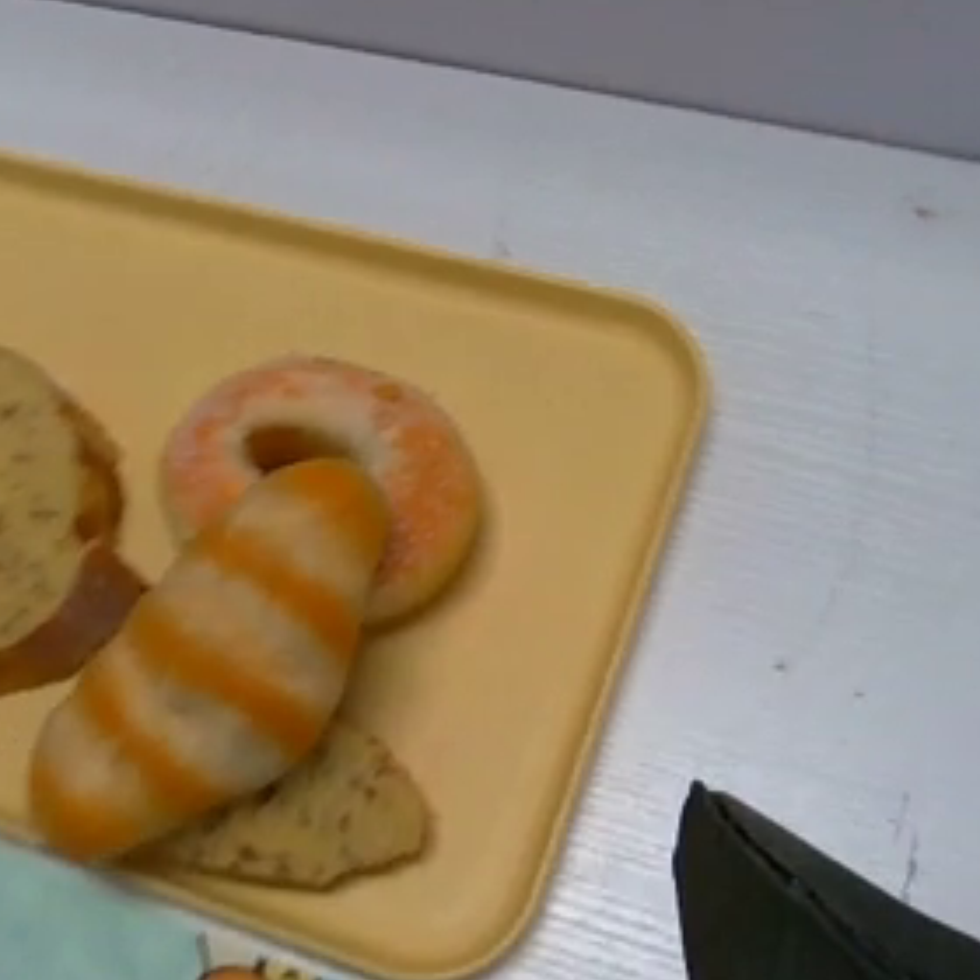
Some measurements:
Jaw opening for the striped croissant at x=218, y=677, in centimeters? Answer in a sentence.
The striped croissant at x=218, y=677 has a width of 5.9 cm.
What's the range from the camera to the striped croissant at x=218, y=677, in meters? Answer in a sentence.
The striped croissant at x=218, y=677 appears at a camera distance of 0.353 m.
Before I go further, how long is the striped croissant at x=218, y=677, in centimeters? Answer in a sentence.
The real-world length of the striped croissant at x=218, y=677 comes to approximately 12.7 cm.
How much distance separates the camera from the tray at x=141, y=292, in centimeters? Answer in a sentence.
The distance from the camera to the tray at x=141, y=292 is 46.7 cm.
